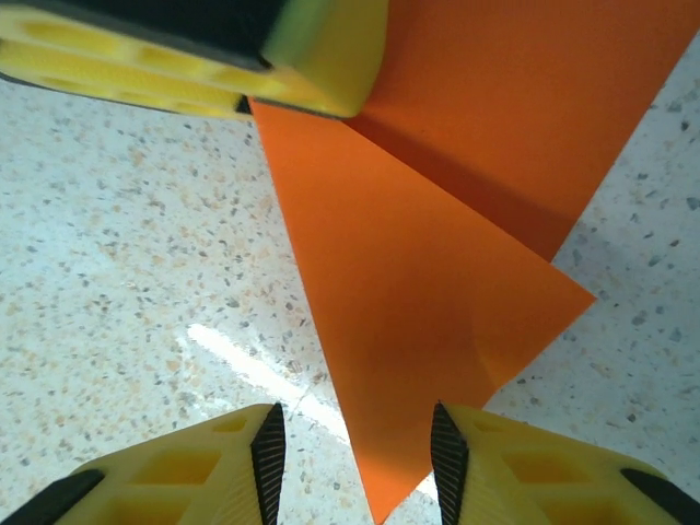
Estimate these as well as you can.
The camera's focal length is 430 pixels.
The horizontal and vertical correction to target the orange paper seen at (433,306) is 2cm right and 1cm up.
Moving straight along its axis, the tool tip reaches the level of the orange paper seen at (433,306) after 4cm.
